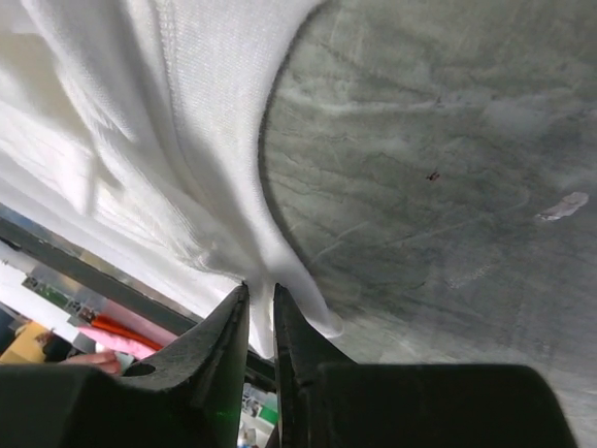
How much left-right adjustment before the fingers are lined up with the white cloth @ (105,118)? 3.4 cm left.
